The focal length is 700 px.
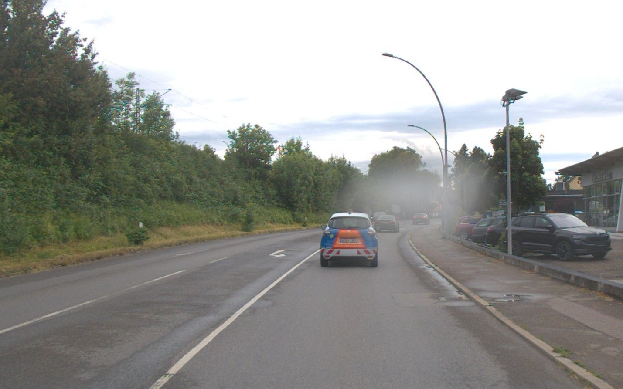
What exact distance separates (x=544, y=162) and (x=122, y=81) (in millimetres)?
23889

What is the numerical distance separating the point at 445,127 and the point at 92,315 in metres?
30.5

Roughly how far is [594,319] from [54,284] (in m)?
11.2

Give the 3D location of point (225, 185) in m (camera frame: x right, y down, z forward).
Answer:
(-6.44, -0.64, 53.29)

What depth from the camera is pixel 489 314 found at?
416 inches

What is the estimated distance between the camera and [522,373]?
21.9 ft

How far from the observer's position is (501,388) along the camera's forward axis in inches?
242

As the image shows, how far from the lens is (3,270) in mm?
17573

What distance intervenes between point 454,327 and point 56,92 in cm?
2335

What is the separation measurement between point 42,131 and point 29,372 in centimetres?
2331

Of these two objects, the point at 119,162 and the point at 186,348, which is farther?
the point at 119,162

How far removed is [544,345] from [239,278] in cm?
934

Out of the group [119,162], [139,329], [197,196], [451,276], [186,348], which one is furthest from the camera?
[197,196]

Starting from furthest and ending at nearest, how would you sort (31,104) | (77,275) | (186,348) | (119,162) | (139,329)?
(119,162)
(31,104)
(77,275)
(139,329)
(186,348)

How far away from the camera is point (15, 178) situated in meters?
23.9

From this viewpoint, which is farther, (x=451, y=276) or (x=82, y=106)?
(x=82, y=106)

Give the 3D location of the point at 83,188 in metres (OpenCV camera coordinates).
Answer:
(-8.80, -0.21, 27.87)

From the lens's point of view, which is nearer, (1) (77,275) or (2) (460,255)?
(1) (77,275)

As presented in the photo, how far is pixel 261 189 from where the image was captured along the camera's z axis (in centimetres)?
6362

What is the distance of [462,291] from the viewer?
540 inches

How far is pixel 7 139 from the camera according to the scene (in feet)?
83.7

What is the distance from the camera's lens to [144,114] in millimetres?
40375

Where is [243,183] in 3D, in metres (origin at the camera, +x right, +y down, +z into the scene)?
(-5.62, -0.85, 58.53)
